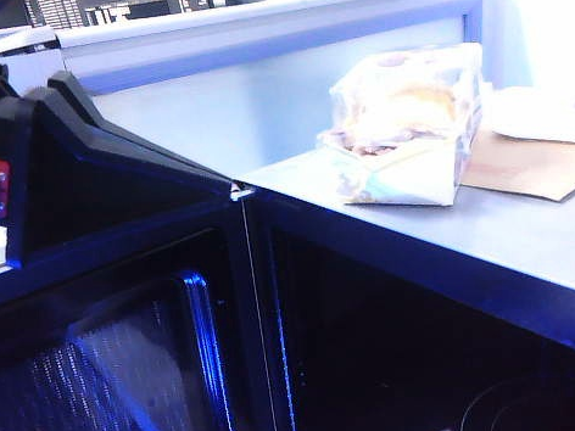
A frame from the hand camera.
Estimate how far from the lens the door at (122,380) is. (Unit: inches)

12.7 inches

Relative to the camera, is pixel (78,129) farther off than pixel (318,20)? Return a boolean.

False

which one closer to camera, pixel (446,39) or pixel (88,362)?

Pixel (88,362)

